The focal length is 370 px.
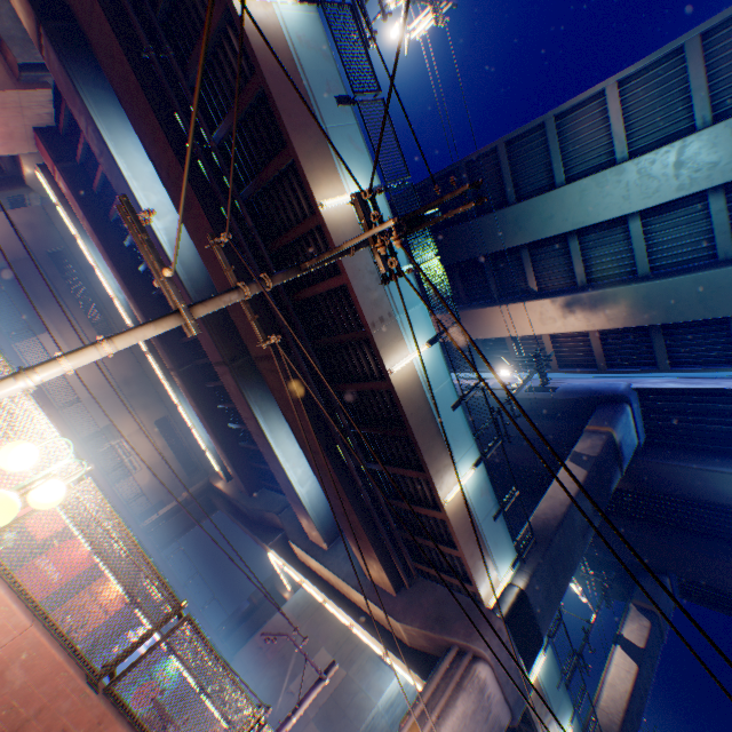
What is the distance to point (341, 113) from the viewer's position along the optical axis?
10312 millimetres

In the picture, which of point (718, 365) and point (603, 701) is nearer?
point (718, 365)

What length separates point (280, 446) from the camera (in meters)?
18.4

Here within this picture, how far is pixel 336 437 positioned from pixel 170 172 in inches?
408

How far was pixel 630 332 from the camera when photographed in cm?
2003

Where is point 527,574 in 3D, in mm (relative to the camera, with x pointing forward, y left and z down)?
(14688, -6495, 8376)

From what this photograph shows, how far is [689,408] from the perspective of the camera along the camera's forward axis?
2097 centimetres

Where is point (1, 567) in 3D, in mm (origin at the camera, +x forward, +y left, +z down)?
(4219, 4199, 2327)

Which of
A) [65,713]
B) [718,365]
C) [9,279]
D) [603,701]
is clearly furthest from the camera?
[9,279]

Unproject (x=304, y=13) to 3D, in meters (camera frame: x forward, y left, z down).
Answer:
(9.68, 1.62, -9.33)

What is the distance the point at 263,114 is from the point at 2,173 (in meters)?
31.4

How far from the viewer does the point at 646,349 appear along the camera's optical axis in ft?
65.3

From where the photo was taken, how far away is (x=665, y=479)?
868 inches

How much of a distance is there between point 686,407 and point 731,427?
6.67 ft

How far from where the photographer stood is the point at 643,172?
15328 mm

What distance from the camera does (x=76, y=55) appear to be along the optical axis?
45.3 ft

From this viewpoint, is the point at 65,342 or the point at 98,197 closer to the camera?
the point at 98,197

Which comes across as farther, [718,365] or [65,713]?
[718,365]

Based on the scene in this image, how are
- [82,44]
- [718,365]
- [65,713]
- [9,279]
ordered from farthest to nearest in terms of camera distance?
[9,279]
[718,365]
[82,44]
[65,713]

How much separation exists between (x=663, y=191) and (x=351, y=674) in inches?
1233

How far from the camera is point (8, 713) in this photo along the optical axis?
4.22 meters

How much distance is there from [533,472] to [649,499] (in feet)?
25.9

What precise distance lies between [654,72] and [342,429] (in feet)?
63.5
